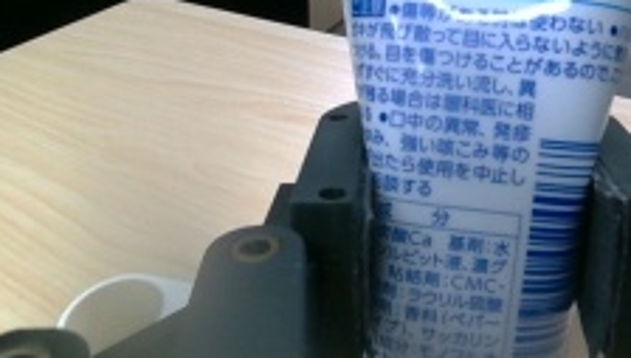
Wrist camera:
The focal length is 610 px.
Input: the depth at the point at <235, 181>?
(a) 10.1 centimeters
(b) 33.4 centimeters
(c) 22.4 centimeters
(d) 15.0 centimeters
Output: (b) 33.4 centimeters
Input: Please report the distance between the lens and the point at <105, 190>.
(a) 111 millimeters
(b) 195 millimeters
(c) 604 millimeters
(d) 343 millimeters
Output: (d) 343 millimeters
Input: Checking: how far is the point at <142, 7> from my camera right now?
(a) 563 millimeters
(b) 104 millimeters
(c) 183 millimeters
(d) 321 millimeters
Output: (a) 563 millimeters
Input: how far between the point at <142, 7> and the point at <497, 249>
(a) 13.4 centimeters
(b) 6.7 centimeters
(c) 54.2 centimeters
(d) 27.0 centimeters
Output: (c) 54.2 centimeters
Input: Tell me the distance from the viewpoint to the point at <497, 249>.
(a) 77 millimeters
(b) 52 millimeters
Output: (a) 77 millimeters
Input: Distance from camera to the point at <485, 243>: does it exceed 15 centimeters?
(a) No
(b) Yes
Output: (a) No
